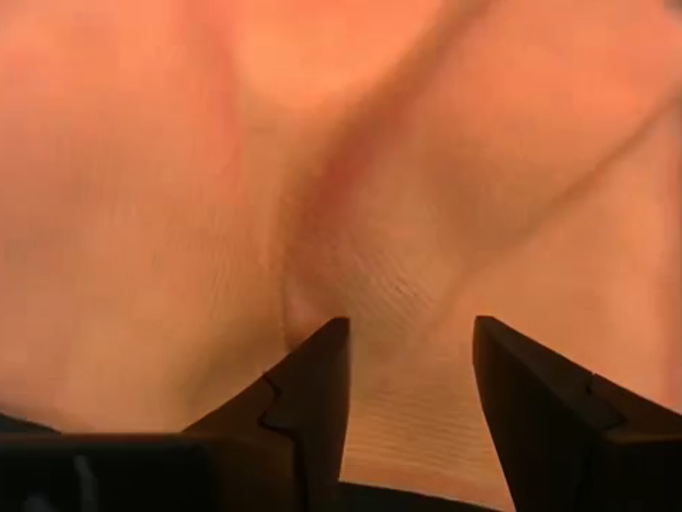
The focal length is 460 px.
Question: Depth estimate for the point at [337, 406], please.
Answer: The distance from the camera to the point at [337, 406] is 8.6 cm.

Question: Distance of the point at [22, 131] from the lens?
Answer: The point at [22, 131] sits 12.1 cm from the camera.

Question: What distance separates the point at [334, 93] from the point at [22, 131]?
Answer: The point at [22, 131] lies at a distance from the point at [334, 93] of about 7.9 cm.

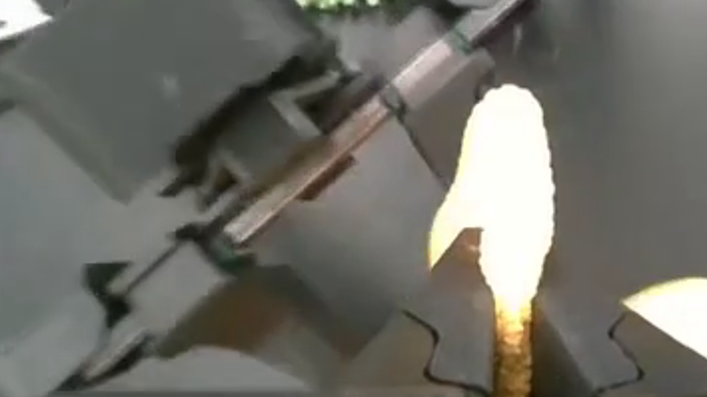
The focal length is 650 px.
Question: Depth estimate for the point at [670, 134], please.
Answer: The distance from the camera to the point at [670, 134] is 30.1 cm.

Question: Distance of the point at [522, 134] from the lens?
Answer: The point at [522, 134] sits 10.0 cm from the camera.

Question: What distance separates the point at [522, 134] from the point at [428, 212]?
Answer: The point at [428, 212] lies at a distance from the point at [522, 134] of about 21.4 cm.

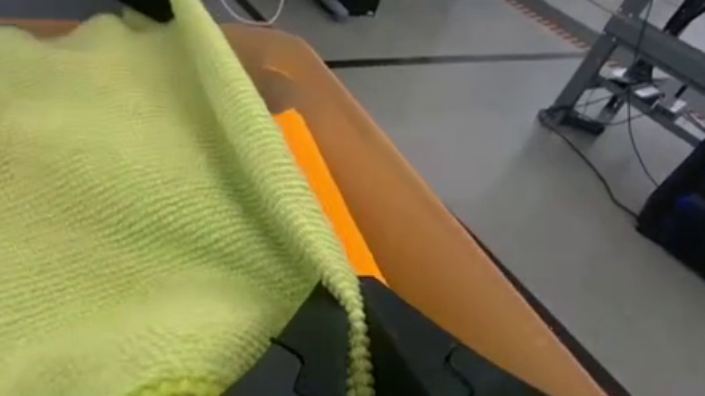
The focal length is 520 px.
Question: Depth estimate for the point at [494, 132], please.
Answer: The distance from the camera to the point at [494, 132] is 216.8 cm.

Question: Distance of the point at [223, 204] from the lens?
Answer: The point at [223, 204] sits 13.7 cm from the camera.

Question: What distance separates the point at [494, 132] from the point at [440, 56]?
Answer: The point at [440, 56] lies at a distance from the point at [494, 132] of about 52.3 cm.

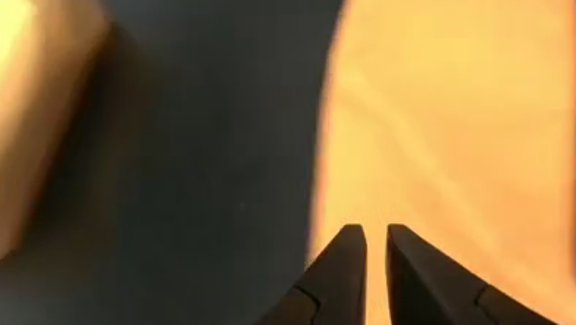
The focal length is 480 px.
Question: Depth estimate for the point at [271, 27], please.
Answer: The distance from the camera to the point at [271, 27] is 36.7 cm.

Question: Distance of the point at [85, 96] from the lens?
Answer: The point at [85, 96] sits 40.5 cm from the camera.

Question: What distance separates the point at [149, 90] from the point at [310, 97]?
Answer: The point at [310, 97] lies at a distance from the point at [149, 90] of about 13.7 cm.

